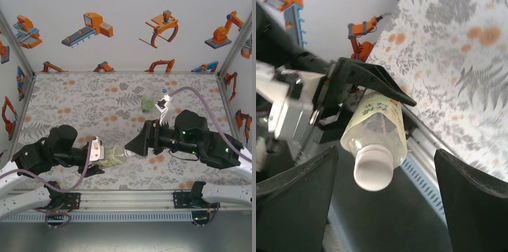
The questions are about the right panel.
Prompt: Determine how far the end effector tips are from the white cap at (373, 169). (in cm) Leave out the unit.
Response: 1.8

